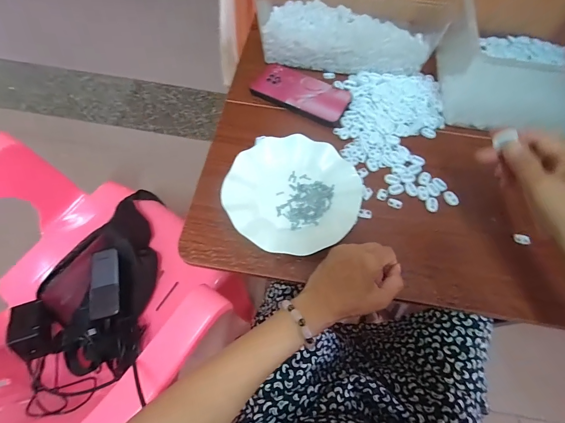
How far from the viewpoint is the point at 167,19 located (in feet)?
5.308

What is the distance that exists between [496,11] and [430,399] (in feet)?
2.287

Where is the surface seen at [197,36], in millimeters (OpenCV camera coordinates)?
(-452, -929, 1670)

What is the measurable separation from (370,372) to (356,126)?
0.399 metres

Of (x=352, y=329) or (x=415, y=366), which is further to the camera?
(x=352, y=329)

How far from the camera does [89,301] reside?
574 mm

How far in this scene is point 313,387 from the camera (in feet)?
1.472

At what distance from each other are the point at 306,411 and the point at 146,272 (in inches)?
14.96

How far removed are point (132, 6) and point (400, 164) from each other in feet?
5.590

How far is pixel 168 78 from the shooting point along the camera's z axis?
175.0cm

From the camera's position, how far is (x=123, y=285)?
594 millimetres

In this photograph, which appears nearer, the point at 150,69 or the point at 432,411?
the point at 432,411

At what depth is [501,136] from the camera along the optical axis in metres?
0.334

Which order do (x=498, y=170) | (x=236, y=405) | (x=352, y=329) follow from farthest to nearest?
(x=352, y=329) → (x=498, y=170) → (x=236, y=405)

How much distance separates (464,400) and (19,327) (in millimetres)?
707

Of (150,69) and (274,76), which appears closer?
(274,76)

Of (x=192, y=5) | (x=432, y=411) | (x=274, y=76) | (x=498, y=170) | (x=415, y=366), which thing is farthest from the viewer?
(x=192, y=5)

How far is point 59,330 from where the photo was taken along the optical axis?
0.586 meters

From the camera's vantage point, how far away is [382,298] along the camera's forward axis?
36.9 cm

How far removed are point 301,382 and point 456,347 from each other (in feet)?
0.784

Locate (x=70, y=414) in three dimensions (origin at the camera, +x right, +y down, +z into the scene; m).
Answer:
(-0.316, 0.303, 0.470)

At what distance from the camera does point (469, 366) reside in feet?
1.517

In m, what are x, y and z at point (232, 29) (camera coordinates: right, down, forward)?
(-0.143, -0.523, 0.905)
